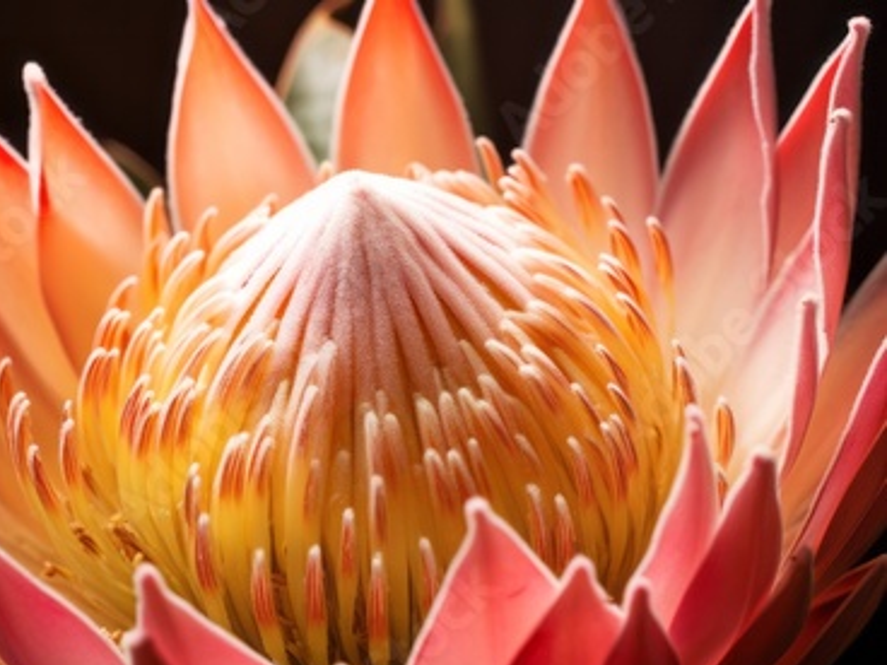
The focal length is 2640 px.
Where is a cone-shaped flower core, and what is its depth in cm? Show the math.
Location: (377, 405)
Edge pixels: (73, 492), (651, 333)
Size in the image = √((651 − 73)² + (492 − 333)²) = 599 px
Real size ≈ 7.1 cm
Distance from the camera = focal length × real size / size in the image = 2640 × 7.1 / 599 = 31.3 cm
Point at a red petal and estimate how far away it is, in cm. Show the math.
Location: (799, 312)
Edge pixels: (758, 444), (849, 116)
Size in the image = √((849 − 758)² + (444 − 116)²) = 340 px
Real size ≈ 4.1 cm
Distance from the camera = focal length × real size / size in the image = 2640 × 4.1 / 340 = 31.8 cm
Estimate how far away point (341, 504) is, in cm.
30.9
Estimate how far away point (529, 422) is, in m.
0.311
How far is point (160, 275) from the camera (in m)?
0.339
